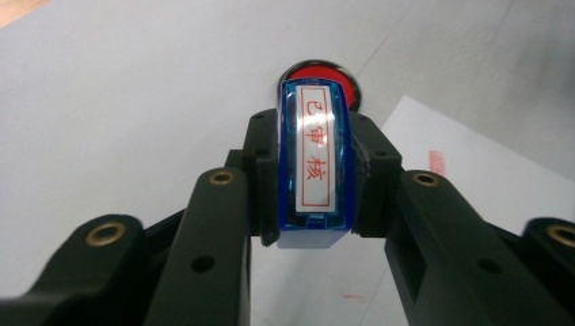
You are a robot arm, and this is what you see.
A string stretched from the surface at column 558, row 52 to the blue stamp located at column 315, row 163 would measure 351 mm.
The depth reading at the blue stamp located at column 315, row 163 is 96 mm.
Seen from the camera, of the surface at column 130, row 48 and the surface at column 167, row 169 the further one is the surface at column 130, row 48.
